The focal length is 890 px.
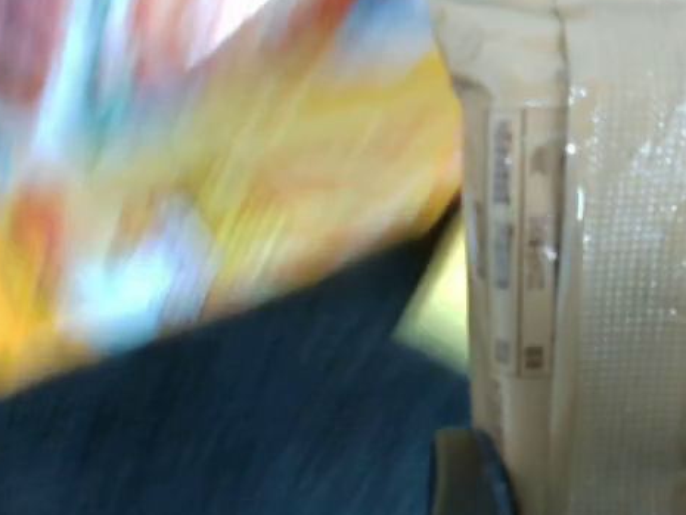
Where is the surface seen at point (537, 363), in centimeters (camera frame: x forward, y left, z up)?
(10.2, -2.2, -1.2)

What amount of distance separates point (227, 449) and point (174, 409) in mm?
22

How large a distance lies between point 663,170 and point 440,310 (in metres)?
0.211

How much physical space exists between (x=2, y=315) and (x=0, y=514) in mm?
63

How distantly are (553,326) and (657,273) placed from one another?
0.012m

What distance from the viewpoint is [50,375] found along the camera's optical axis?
288 mm

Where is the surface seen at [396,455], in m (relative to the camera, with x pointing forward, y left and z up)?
(0.296, -0.018, -0.066)

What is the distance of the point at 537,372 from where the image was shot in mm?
102

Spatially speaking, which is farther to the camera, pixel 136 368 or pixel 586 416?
pixel 136 368

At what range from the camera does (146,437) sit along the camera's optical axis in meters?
0.288

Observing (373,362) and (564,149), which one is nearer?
(564,149)

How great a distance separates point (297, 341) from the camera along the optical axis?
0.984 feet

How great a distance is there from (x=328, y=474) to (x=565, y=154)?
0.214 meters

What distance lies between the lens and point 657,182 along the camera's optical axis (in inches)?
3.82

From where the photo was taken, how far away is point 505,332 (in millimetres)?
102

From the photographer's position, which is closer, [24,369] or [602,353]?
[602,353]

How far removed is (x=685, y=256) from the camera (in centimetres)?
9.8

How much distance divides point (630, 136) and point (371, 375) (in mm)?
212

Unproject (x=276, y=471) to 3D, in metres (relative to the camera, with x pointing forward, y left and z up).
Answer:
(0.290, 0.022, -0.070)

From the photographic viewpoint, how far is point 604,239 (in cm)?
9.8

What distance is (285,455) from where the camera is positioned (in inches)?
11.47
